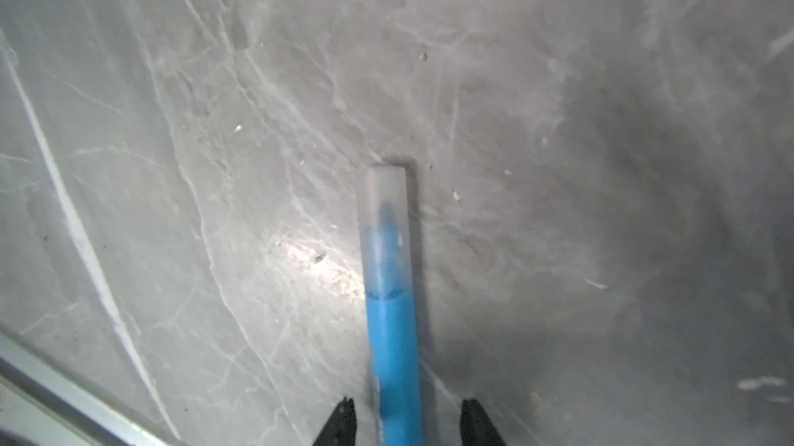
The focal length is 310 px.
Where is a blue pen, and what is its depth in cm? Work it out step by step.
Pixel: (393, 306)
Edge pixels: (370, 346), (416, 343)
Size in the image = √((416 - 370)² + (346 - 343)²) = 46 px
Real size ≈ 1.4 cm
Depth = focal length · real size / size in the image = 310 · 1.4 / 46 = 9.4 cm
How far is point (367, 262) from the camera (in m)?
0.092
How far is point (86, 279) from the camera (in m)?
0.119
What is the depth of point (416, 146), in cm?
9.6
